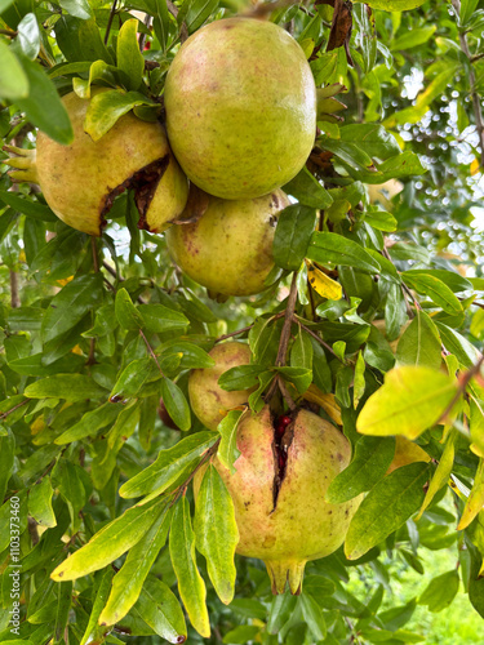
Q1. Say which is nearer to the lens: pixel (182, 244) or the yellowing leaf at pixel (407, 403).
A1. The yellowing leaf at pixel (407, 403) is nearer.

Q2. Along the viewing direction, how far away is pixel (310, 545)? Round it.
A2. About 20 inches from the camera.

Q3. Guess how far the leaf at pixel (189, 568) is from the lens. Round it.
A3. I'd estimate 19 inches.

